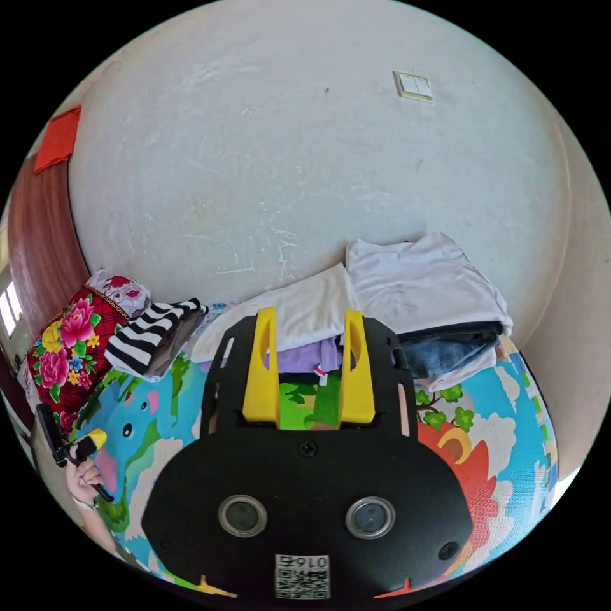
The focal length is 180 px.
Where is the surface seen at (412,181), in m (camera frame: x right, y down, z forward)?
(0.280, -0.344, 0.359)

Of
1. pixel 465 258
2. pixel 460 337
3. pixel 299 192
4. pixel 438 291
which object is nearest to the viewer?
pixel 460 337

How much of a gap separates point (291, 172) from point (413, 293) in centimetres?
42.4

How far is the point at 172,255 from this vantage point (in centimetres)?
60.3

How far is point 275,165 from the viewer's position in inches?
15.28

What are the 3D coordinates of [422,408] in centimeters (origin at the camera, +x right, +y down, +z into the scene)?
(22.5, 19.3, 27.5)

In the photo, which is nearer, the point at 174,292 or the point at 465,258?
the point at 465,258

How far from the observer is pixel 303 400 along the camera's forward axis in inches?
13.66

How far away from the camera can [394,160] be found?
1.098ft

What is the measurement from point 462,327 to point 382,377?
25.3 cm

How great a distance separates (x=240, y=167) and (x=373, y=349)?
1.877ft

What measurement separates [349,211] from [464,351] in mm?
430

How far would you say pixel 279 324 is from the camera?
386 millimetres

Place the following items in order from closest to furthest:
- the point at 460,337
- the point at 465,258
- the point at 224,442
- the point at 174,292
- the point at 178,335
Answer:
1. the point at 224,442
2. the point at 460,337
3. the point at 465,258
4. the point at 178,335
5. the point at 174,292

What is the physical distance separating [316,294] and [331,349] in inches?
6.11

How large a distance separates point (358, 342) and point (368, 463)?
59 millimetres

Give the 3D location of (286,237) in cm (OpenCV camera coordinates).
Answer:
(-6.6, -22.1, 51.4)

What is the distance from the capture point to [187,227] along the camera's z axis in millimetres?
523

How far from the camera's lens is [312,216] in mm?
466

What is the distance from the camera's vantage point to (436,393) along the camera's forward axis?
0.959 feet

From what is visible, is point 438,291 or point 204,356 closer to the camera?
point 438,291

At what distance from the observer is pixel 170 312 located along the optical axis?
0.532m

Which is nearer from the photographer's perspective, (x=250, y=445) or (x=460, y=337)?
(x=250, y=445)
